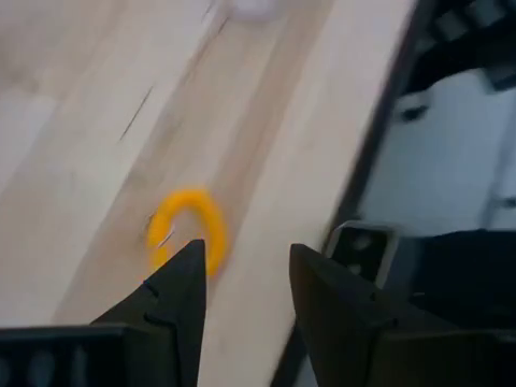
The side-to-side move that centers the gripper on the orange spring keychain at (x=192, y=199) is 3 cm to the left.
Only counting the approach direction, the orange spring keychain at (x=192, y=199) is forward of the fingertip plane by 9 cm.
